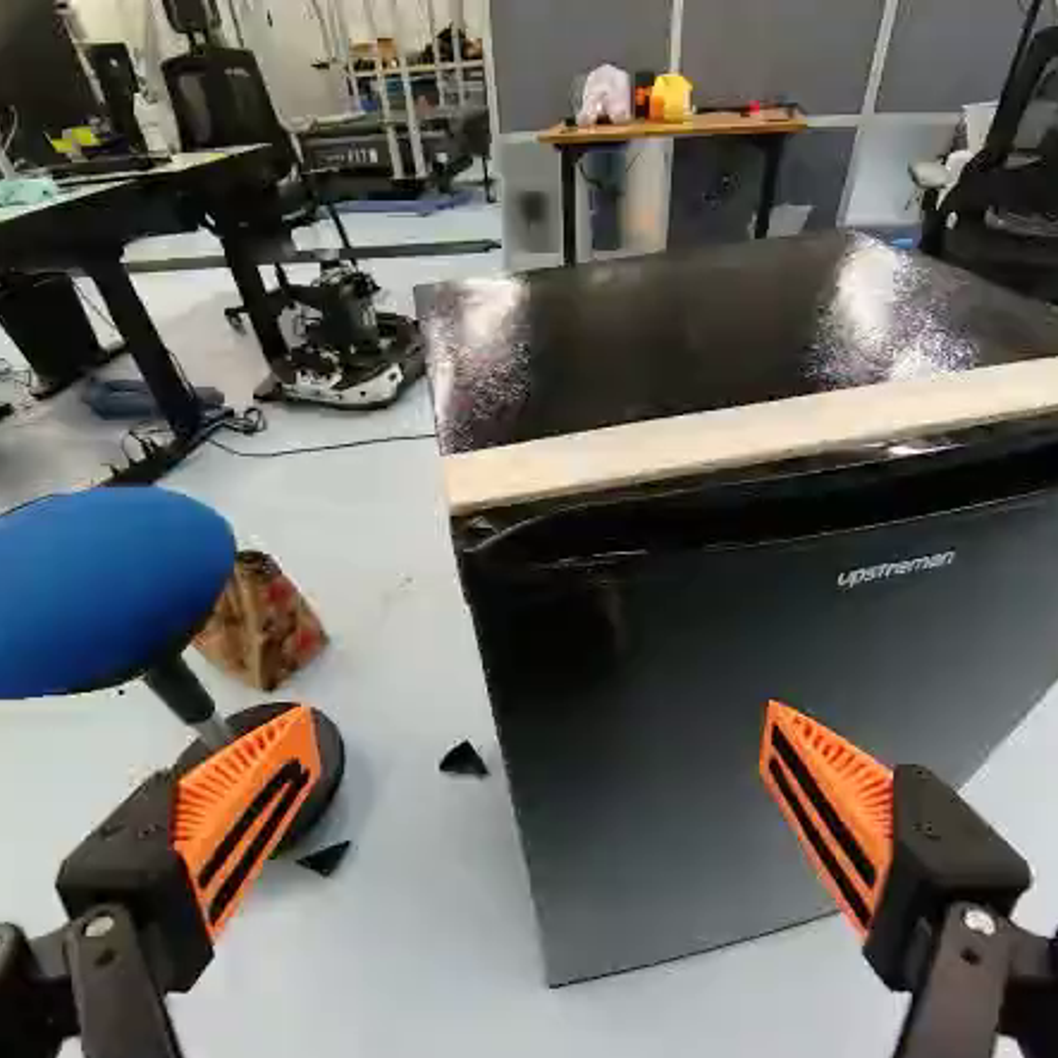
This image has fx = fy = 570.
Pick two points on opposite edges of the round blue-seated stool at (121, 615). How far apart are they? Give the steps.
Actual size ~ 22.9 cm
Endpoints: (96, 688), (165, 490)
Size in the image = sqrt((165 - 96)**2 + (688 - 490)**2) = 210 px
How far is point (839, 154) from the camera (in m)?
2.531
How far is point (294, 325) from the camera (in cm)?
237.0
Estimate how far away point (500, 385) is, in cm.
35.7
